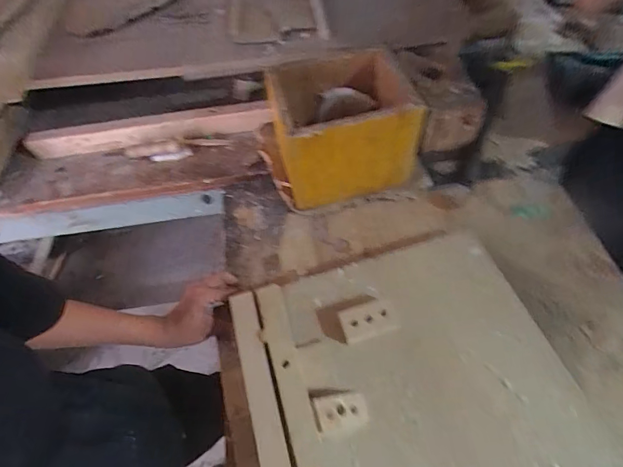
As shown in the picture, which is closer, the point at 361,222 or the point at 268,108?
the point at 361,222

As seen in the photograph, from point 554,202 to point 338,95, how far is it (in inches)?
16.15

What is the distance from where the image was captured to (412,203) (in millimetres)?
632

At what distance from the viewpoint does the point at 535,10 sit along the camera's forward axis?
2.805ft

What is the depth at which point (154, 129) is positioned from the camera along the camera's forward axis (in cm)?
75.2

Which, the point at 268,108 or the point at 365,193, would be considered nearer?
the point at 365,193

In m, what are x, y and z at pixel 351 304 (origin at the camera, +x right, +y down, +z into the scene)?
(0.055, 0.098, 0.490)

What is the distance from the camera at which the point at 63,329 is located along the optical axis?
1.358 feet

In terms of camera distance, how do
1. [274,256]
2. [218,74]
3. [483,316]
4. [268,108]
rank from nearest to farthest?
[483,316] < [274,256] < [268,108] < [218,74]

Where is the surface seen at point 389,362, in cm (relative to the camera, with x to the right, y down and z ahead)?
(9.9, 16.3, 45.2)

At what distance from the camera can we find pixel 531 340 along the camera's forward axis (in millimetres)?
464

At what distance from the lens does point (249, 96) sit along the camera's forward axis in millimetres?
861

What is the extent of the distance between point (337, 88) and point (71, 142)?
58.0 cm

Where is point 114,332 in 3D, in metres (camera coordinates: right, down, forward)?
(-0.242, 0.122, 0.439)

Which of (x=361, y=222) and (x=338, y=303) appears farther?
(x=361, y=222)

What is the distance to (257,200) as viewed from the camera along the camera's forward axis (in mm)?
661

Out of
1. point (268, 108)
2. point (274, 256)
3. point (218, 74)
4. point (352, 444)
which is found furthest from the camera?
point (218, 74)

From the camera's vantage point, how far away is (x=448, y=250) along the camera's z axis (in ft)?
1.72

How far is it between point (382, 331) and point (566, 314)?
0.28 m

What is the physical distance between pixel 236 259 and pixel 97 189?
36.5 cm

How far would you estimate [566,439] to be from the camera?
40.7 cm

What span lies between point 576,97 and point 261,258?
816 mm

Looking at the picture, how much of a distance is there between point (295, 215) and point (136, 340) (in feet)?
1.02
